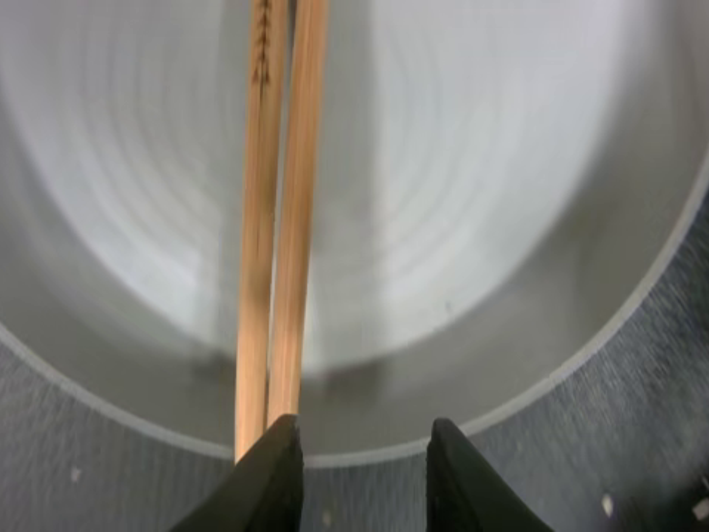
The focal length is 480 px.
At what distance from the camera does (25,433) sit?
0.169 metres

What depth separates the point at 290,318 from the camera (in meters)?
0.123

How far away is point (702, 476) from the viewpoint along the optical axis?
0.155 meters

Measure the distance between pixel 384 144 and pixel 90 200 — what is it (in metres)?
0.084

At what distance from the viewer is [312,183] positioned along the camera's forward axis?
11.7 centimetres

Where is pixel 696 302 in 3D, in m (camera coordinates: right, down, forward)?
(0.097, 0.010, 0.135)

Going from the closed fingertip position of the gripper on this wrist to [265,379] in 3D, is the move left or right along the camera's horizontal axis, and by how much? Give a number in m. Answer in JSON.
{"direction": "left", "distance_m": 0.024}

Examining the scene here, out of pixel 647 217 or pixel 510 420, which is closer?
pixel 647 217

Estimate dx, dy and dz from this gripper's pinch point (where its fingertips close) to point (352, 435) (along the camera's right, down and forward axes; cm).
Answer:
(-0.1, 1.6, 4.7)

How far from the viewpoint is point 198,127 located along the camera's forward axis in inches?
4.96

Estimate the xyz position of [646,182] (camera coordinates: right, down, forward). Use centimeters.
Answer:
(7.6, -2.2, 12.4)

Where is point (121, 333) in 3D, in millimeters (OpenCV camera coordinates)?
(-71, 20, 145)

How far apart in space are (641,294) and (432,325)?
0.060 m

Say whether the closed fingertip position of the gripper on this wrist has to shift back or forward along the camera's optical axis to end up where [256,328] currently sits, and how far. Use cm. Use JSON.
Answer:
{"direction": "forward", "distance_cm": 2.8}

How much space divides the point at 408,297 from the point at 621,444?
3.40 inches

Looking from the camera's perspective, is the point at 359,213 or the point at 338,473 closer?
the point at 359,213

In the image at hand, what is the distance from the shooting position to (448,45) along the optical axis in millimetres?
115

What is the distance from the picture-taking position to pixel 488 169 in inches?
4.90

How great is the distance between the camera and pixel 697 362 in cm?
14.2

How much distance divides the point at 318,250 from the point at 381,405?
5.1 centimetres

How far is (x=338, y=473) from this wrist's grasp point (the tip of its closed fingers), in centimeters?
7.9

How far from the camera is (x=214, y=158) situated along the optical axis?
129 millimetres

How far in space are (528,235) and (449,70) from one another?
0.048 m

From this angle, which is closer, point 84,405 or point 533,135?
point 533,135
